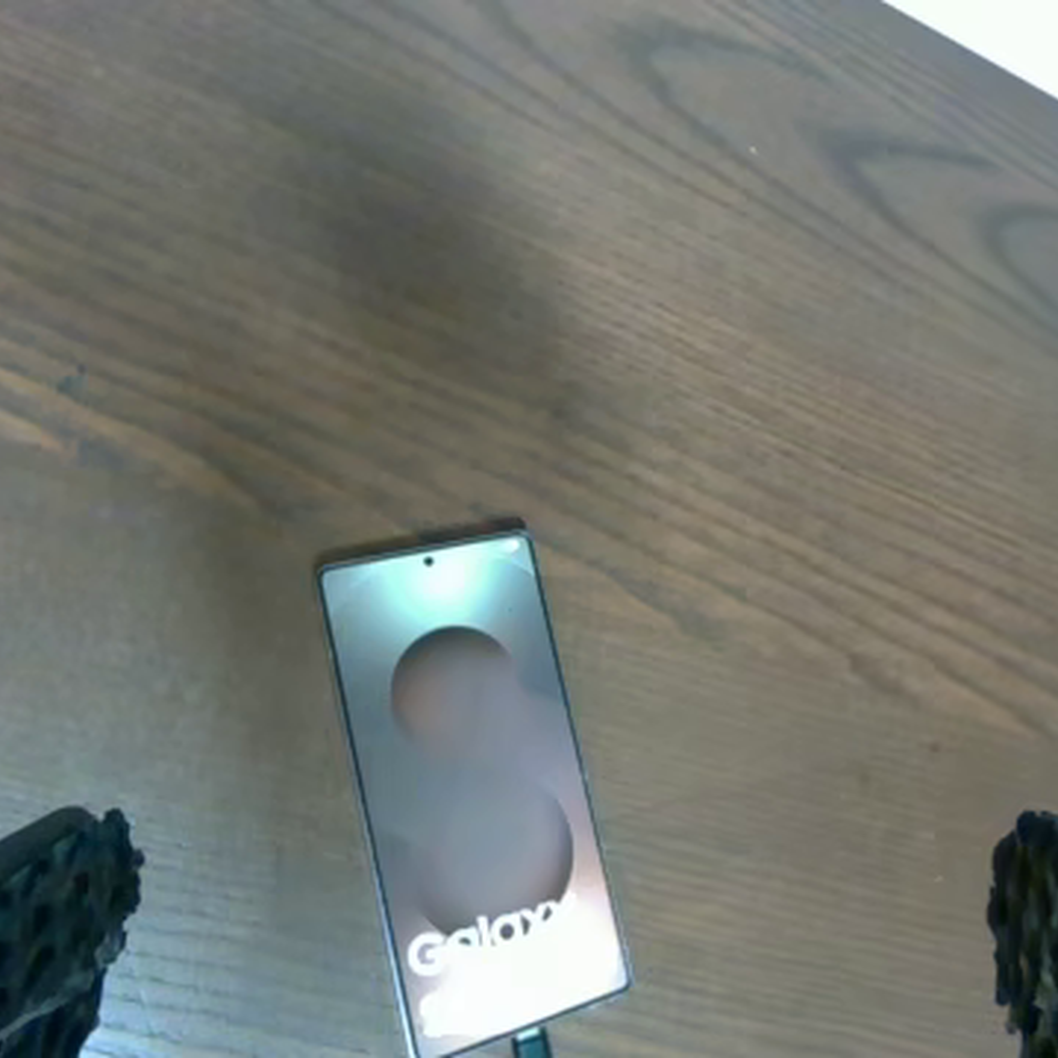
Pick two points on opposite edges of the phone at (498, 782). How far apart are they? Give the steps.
True size ≈ 7.5 cm
Opposite edges: (362, 814), (580, 764)
Apparent size = √((580 − 362)² + (814 − 764)²) = 224 px
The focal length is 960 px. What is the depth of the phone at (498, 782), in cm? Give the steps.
Depth = focal length × true size ÷ apparent size = 960 × 7.5 ÷ 224 = 32.1 cm
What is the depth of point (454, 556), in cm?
33.2
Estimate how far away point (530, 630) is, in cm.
33.6
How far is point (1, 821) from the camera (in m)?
0.28
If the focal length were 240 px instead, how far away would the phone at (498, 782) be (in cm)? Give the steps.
Depth = focal length × true size ÷ apparent size = 240 × 7.5 ÷ 224 = 8.0 cm
